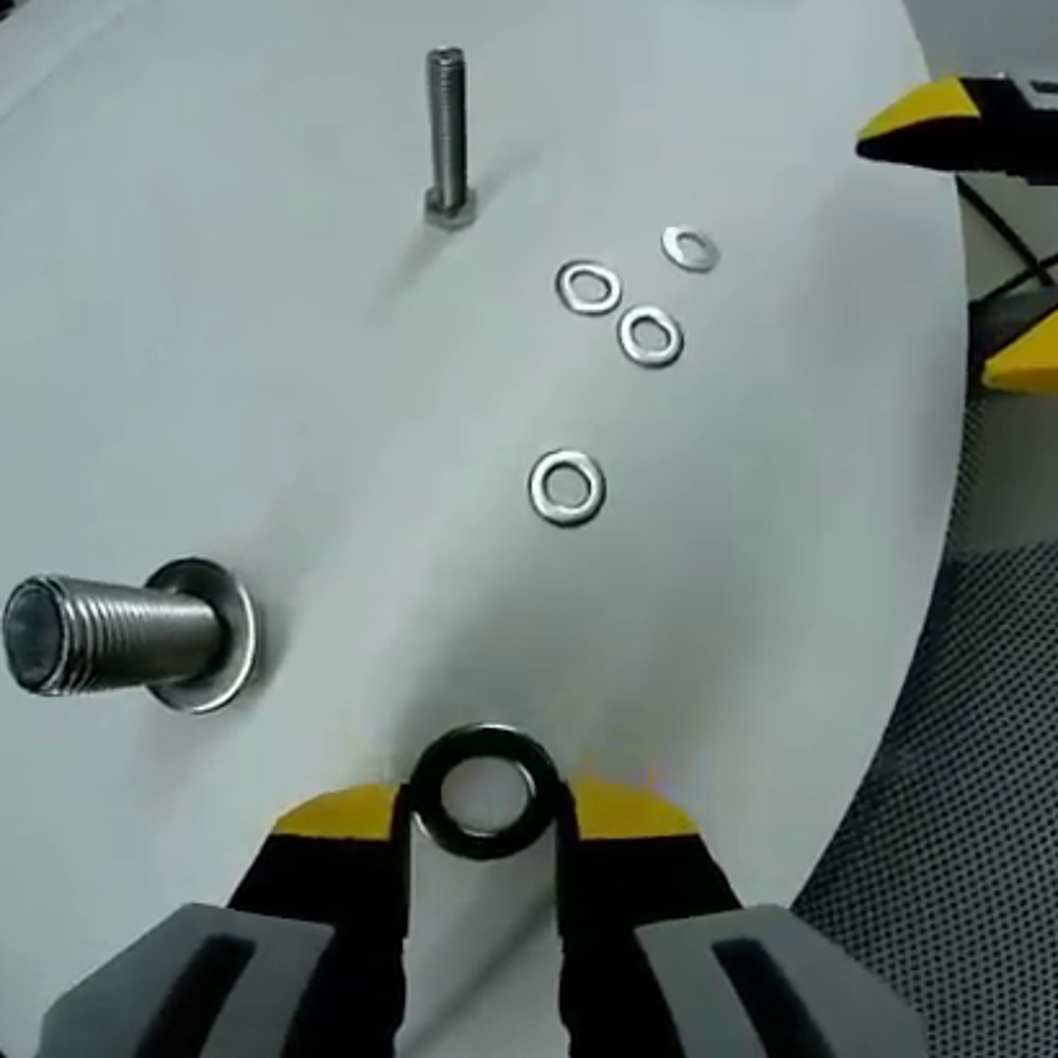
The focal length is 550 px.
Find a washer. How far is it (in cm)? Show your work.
Pixel: (558, 512)
Edge pixels: (530, 487), (605, 487)
Span in pixels = 605 - 530 = 75 px
Real span ≈ 1.9 cm
Distance = focal length · real span / span in pixels = 550 · 1.9 / 75 = 13.9 cm
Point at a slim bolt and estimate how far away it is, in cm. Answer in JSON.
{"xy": [450, 202], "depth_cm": 14.0}
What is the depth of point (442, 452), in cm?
13.6
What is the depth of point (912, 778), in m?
0.12
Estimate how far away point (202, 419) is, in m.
0.14
